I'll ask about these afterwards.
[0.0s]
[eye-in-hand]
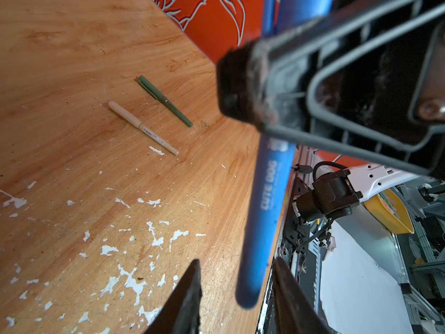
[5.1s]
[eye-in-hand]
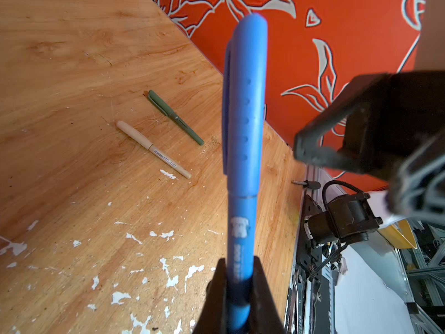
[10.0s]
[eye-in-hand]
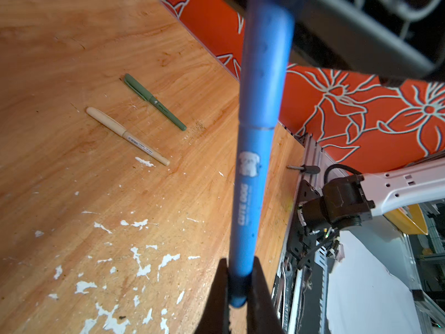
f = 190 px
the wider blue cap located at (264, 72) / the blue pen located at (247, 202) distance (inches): 1.5
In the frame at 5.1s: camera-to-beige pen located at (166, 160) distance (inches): 12.6
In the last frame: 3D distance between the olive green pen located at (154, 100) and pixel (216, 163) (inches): 6.3
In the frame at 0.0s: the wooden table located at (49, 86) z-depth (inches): 11.8
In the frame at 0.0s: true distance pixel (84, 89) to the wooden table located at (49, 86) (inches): 1.7
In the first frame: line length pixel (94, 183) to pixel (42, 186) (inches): 2.0
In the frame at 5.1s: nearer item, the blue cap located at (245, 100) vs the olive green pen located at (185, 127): blue cap
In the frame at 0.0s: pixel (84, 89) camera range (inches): 12.9
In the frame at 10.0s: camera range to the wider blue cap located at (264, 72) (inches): 1.9
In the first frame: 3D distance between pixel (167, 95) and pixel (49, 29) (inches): 8.4
